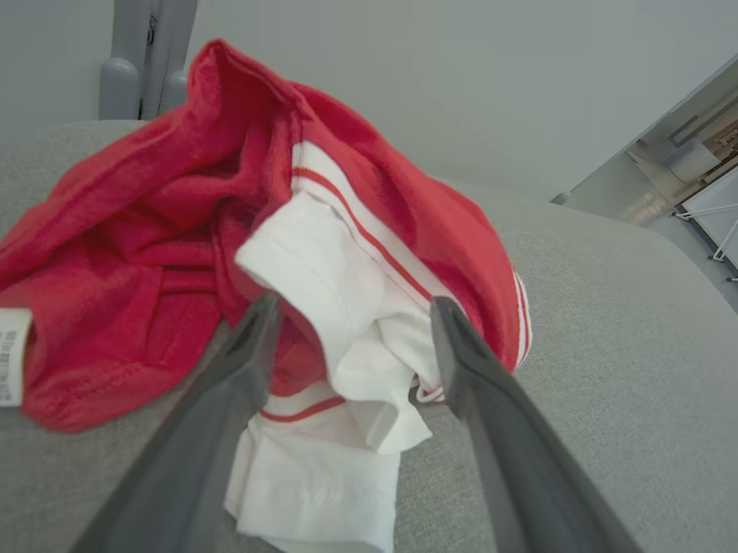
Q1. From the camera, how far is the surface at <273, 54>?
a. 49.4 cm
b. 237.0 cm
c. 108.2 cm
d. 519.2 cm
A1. a. 49.4 cm

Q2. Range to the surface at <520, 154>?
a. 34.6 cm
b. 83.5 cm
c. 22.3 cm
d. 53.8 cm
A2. b. 83.5 cm

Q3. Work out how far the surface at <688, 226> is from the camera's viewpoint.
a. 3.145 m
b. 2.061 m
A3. a. 3.145 m

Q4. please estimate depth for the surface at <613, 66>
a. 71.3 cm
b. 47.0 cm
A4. a. 71.3 cm

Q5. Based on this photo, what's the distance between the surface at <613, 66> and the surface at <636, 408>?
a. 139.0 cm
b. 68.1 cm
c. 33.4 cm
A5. b. 68.1 cm

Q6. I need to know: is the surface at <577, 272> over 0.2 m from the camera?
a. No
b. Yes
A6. b. Yes

